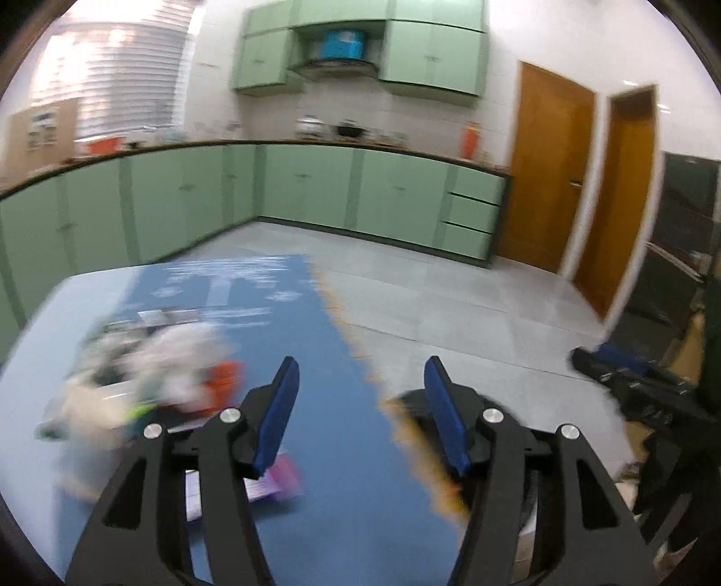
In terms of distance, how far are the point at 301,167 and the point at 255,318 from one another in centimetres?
218.2

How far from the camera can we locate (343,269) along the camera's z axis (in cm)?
173.5

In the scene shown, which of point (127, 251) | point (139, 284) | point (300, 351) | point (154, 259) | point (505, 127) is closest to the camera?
point (300, 351)

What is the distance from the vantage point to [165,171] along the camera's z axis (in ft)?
4.233

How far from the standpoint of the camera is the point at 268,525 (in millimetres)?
128

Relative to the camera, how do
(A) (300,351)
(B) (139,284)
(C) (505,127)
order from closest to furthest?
(A) (300,351) < (B) (139,284) < (C) (505,127)

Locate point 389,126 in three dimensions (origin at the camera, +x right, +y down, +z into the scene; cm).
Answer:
(25.2, -160.1, 227.0)

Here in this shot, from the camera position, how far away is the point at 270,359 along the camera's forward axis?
272 mm

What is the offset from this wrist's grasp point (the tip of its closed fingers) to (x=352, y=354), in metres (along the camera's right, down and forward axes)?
(-0.011, 0.030, 0.171)

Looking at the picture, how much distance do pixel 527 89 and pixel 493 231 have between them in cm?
157.0

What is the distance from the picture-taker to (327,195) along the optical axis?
7.252 ft

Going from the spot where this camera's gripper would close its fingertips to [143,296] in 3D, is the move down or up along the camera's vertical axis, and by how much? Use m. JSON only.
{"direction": "up", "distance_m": 0.034}

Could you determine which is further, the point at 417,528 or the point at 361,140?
the point at 361,140

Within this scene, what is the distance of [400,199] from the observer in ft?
6.757

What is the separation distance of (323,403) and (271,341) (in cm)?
10.1

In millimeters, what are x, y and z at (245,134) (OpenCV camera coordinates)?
(-1304, -1801, 2514)

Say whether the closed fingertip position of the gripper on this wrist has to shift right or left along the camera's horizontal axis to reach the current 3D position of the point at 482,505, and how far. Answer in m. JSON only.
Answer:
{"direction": "right", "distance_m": 0.027}

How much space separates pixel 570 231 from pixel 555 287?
73.5cm

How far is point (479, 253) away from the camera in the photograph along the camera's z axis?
81.25 inches

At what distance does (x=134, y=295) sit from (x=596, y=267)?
118.49 inches

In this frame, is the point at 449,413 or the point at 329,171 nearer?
the point at 449,413

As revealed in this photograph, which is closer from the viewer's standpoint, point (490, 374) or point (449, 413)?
point (449, 413)

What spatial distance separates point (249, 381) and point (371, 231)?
6.901 feet

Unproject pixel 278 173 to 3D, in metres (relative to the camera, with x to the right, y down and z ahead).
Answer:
(-0.755, -1.088, 2.230)

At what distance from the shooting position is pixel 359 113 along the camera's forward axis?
2278mm

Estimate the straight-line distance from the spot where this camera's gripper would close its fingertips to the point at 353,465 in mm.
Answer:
109

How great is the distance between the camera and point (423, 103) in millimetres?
2087
